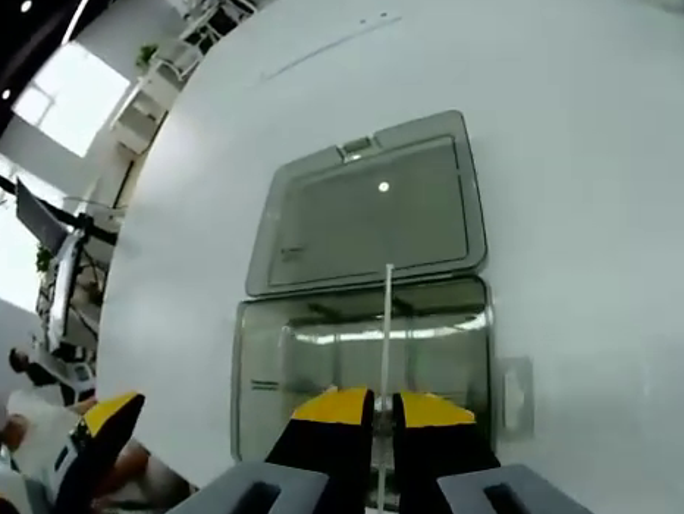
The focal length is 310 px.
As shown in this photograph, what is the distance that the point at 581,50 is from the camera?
169mm

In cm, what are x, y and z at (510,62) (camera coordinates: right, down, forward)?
(14.4, -17.6, 20.7)

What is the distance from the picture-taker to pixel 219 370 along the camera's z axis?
10.59 inches

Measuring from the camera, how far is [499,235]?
173mm

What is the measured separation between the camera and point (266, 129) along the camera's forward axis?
1.205 feet

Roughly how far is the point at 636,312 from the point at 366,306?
165 millimetres

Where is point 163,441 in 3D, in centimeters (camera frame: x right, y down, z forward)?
(-23.7, 23.2, 29.8)

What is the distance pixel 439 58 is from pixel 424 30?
0.240 feet

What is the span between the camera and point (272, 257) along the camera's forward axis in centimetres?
23.1

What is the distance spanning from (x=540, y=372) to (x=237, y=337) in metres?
0.191

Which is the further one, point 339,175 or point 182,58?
point 182,58

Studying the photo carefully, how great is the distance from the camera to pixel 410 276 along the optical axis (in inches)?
5.96

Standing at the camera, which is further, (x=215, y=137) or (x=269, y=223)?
(x=215, y=137)

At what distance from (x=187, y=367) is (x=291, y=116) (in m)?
0.313

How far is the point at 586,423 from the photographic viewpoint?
0.356 ft

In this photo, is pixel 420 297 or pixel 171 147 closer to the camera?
pixel 420 297

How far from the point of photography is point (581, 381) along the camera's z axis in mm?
119

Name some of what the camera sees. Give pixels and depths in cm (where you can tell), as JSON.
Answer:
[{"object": "divider", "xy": [388, 319]}, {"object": "tray", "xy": [294, 363], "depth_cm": 22.3}]
